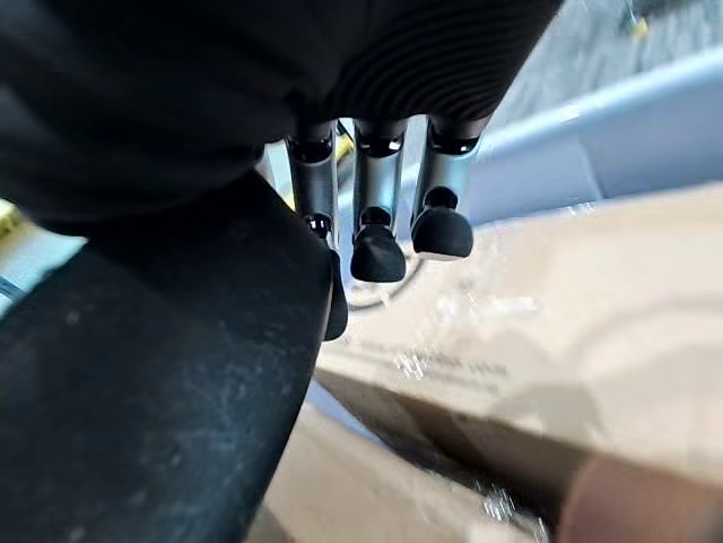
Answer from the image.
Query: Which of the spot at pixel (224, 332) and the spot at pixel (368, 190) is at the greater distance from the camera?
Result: Of the spot at pixel (224, 332) and the spot at pixel (368, 190), the one with the larger depth is the spot at pixel (368, 190).
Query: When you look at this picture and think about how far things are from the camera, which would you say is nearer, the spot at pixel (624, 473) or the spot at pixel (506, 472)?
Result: Of the spot at pixel (506, 472) and the spot at pixel (624, 473), the one nearer the lens is the spot at pixel (624, 473).
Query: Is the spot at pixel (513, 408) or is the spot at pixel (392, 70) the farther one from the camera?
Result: In this photo, of the spot at pixel (513, 408) and the spot at pixel (392, 70), the more distant one is the spot at pixel (513, 408).
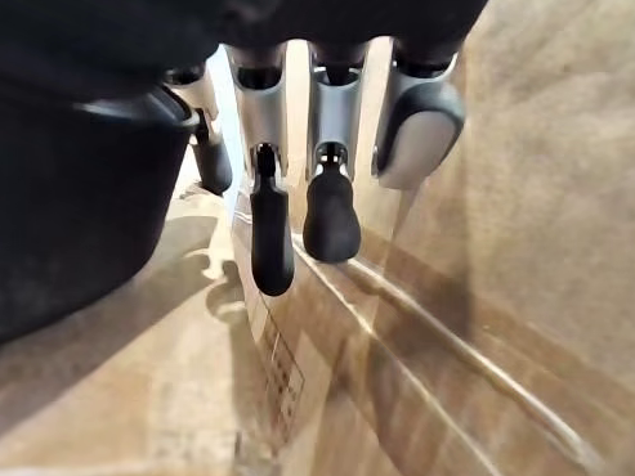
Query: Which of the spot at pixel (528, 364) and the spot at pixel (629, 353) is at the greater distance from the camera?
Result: Of the spot at pixel (528, 364) and the spot at pixel (629, 353), the one with the larger depth is the spot at pixel (528, 364).
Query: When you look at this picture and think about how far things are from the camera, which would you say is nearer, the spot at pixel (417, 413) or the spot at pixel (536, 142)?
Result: Of the spot at pixel (536, 142) and the spot at pixel (417, 413), the one nearer the lens is the spot at pixel (536, 142).
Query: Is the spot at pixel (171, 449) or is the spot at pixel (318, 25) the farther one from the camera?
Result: In this photo, of the spot at pixel (171, 449) and the spot at pixel (318, 25), the more distant one is the spot at pixel (171, 449).
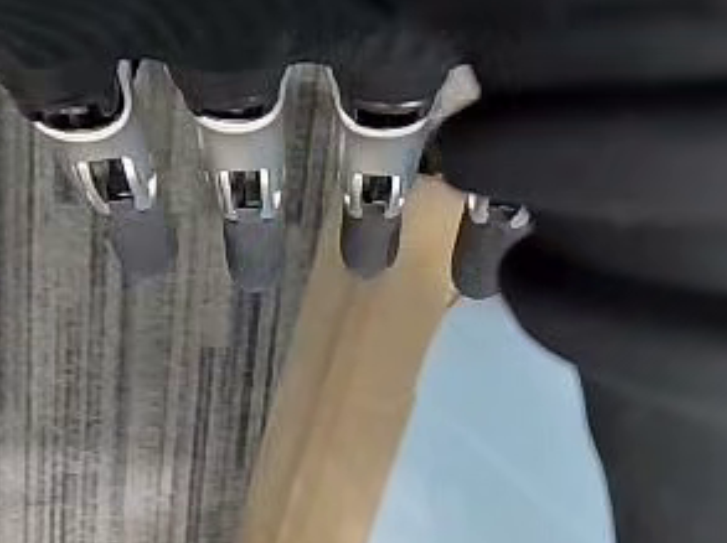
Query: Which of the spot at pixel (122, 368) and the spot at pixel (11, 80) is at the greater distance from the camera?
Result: Of the spot at pixel (122, 368) and the spot at pixel (11, 80), the one with the larger depth is the spot at pixel (122, 368).
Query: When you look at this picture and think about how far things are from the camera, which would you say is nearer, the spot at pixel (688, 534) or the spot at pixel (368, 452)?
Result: Of the spot at pixel (368, 452) and the spot at pixel (688, 534), the one nearer the lens is the spot at pixel (688, 534).
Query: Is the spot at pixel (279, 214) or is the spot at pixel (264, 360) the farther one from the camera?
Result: In this photo, of the spot at pixel (279, 214) and the spot at pixel (264, 360), the more distant one is the spot at pixel (264, 360).
